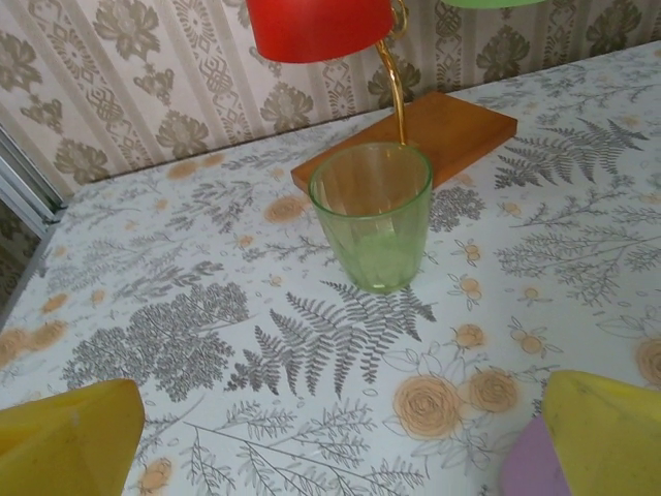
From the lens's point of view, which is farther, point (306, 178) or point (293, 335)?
point (306, 178)

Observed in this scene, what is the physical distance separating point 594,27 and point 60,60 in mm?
641

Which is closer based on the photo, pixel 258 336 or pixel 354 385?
pixel 354 385

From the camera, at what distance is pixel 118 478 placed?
87 millimetres

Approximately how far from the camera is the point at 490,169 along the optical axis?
39.3cm

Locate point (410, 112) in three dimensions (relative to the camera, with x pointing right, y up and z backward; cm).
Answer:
(8.9, 15.8, -46.5)

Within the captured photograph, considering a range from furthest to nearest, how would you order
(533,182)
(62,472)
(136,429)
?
(533,182), (136,429), (62,472)

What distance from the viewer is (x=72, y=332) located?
1.152ft

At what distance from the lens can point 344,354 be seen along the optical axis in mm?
284

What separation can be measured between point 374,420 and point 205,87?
0.43 meters

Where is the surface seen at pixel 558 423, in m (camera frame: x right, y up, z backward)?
(0.052, -0.040, -0.092)

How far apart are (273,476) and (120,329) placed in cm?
19.3

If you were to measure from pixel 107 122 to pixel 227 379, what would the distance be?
390 mm

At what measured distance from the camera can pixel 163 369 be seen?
30.6cm

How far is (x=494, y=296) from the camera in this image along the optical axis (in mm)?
294

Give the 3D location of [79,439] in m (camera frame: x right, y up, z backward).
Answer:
(-0.047, -0.035, -0.074)

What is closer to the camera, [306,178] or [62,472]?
[62,472]

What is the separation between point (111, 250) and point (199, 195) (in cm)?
11.0

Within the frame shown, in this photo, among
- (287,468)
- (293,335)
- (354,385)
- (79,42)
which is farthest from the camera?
(79,42)

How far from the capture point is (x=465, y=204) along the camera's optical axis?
14.44 inches

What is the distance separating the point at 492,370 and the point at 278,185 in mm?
290

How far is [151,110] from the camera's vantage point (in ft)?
1.63

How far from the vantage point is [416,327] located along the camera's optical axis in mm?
288
